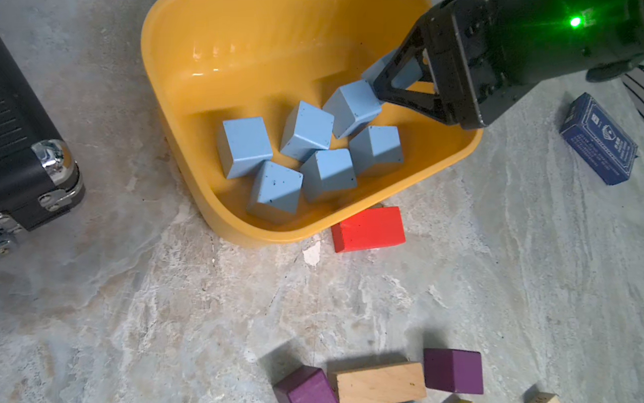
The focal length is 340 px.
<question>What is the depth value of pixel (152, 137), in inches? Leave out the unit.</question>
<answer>9.5</answer>
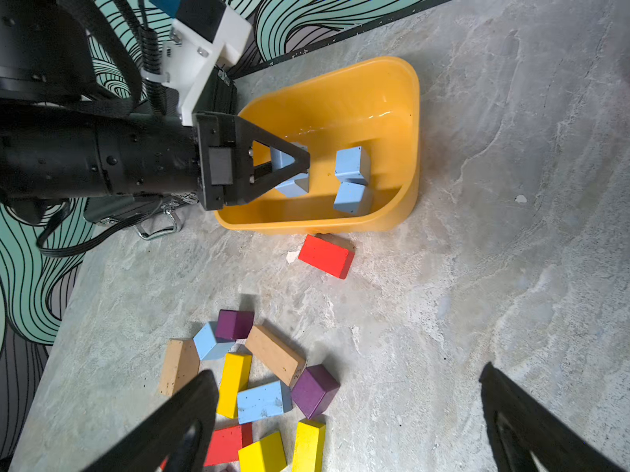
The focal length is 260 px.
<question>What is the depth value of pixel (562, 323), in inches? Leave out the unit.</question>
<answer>7.3</answer>
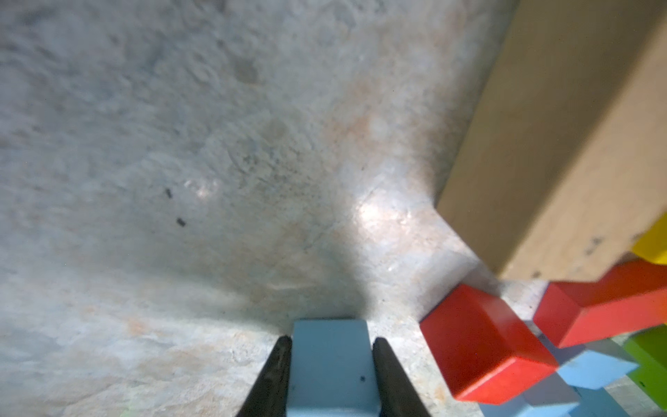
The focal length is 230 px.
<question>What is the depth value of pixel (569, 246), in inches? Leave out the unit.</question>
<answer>2.0</answer>
